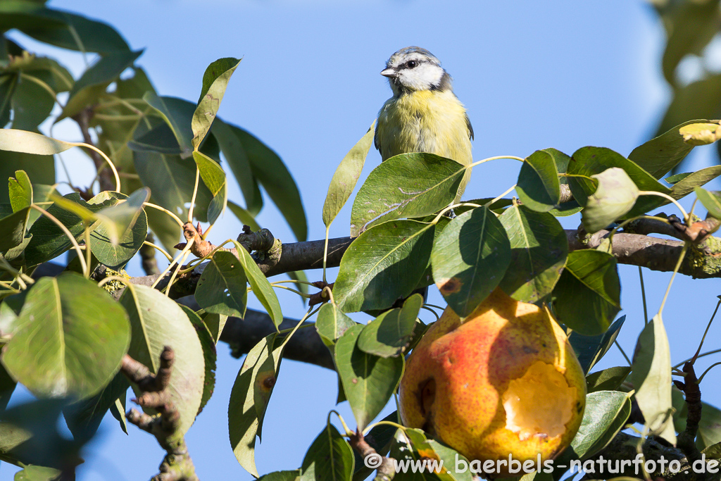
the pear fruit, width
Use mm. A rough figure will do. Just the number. 70
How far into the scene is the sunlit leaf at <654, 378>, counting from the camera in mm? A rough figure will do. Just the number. 318
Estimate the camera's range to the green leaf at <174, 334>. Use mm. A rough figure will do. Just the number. 339
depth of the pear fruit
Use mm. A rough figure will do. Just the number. 336
